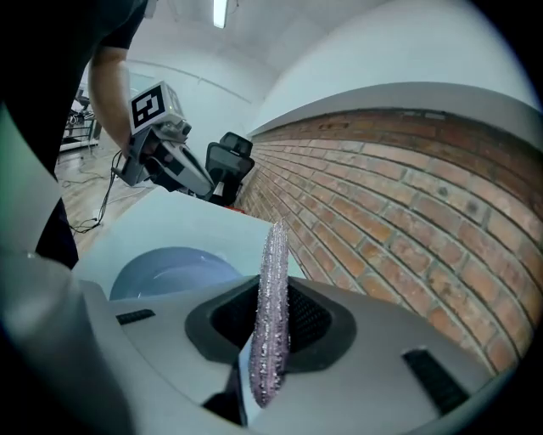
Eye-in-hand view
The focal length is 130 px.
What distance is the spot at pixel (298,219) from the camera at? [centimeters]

Around 57.0 cm.

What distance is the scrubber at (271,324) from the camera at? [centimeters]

Around 5.9 cm.

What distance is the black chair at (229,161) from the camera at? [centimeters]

Around 123.2 cm.

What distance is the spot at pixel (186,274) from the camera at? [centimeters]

Around 21.8 cm.

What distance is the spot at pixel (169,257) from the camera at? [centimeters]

Around 21.3 cm.

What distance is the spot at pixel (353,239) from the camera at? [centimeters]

Around 34.0 cm.

